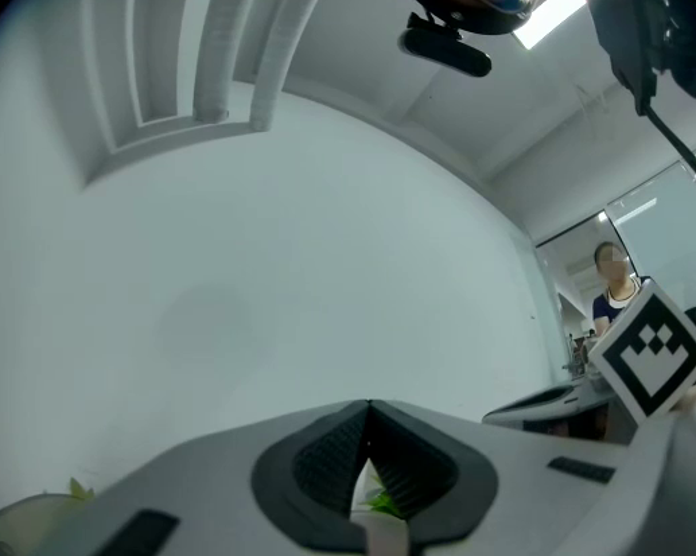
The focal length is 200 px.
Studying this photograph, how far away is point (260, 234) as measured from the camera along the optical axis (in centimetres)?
52.5

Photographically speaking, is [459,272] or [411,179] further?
[411,179]

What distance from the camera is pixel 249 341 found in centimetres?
40.5

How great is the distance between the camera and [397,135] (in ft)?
3.84

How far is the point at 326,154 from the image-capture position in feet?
2.59

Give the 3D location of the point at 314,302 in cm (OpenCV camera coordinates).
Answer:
(-8.4, 6.0, 50.1)

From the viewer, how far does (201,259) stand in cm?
43.7

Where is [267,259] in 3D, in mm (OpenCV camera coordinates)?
(-204, -50, 502)

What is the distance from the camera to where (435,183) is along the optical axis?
106.6cm

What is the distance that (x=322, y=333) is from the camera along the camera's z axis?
47.5 centimetres

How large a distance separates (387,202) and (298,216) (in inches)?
14.89

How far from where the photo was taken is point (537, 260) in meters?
1.41

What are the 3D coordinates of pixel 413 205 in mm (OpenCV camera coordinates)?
(289, -330, 864)

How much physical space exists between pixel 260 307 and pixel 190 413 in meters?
0.27

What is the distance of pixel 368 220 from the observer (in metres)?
0.70

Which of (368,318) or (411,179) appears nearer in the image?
(368,318)

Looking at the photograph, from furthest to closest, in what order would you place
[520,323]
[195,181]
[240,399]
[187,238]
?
[520,323], [195,181], [187,238], [240,399]

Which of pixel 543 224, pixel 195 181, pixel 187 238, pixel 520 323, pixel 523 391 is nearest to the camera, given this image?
pixel 187 238

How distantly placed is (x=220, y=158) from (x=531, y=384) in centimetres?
167.9

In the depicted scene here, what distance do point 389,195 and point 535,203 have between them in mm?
1590

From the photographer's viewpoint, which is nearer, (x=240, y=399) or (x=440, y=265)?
(x=240, y=399)

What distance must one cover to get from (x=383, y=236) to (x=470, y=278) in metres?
0.46

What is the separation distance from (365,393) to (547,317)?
1620 mm
